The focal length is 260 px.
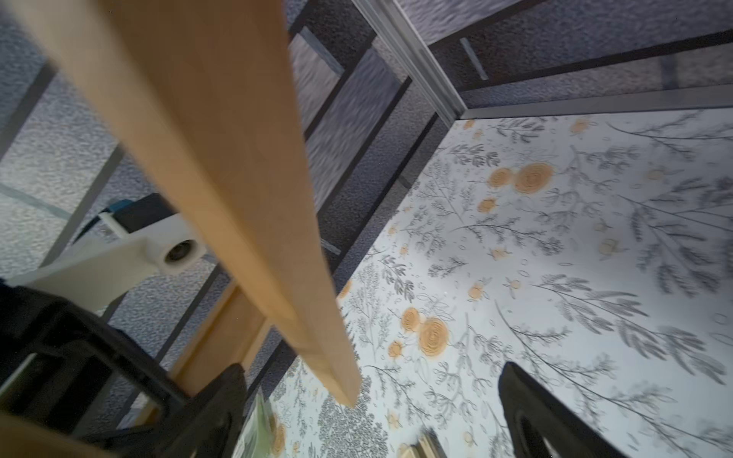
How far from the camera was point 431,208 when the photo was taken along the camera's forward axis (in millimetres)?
396

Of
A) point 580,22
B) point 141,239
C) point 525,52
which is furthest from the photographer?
point 525,52

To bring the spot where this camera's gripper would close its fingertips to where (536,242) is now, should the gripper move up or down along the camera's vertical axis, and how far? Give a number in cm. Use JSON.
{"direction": "up", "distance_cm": 4.0}

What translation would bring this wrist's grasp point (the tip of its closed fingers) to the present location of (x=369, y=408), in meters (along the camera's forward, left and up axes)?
(0.209, 0.001, -0.146)

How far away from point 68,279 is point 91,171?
307 millimetres

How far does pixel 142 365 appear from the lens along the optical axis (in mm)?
126

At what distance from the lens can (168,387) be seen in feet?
0.41

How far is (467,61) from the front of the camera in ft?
1.28

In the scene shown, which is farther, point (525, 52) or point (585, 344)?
point (525, 52)

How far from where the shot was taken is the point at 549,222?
25.6 cm

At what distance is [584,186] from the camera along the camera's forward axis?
248 mm

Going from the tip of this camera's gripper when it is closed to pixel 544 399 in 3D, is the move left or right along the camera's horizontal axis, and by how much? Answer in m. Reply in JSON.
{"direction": "right", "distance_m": 0.051}

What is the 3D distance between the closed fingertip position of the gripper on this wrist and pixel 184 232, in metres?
0.16

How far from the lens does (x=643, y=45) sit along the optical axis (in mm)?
239

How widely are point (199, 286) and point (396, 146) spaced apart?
0.42m

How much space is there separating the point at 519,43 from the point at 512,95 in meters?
0.08

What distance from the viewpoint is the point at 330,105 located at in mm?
426

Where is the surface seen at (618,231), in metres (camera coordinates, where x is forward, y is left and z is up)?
(0.211, -0.205, 0.000)

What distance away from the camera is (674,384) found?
0.510ft

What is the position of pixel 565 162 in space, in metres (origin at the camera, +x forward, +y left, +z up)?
(0.274, -0.209, 0.069)

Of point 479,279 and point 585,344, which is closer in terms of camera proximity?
point 585,344

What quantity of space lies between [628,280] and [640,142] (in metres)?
0.13

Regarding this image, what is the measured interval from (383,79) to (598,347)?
1.452ft

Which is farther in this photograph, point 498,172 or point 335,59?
point 335,59

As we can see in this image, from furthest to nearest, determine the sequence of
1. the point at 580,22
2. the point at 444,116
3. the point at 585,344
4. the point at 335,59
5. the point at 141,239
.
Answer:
the point at 444,116 → the point at 335,59 → the point at 580,22 → the point at 585,344 → the point at 141,239

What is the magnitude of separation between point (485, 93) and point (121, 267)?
0.49 metres

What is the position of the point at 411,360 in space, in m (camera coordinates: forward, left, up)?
(0.294, -0.048, -0.138)
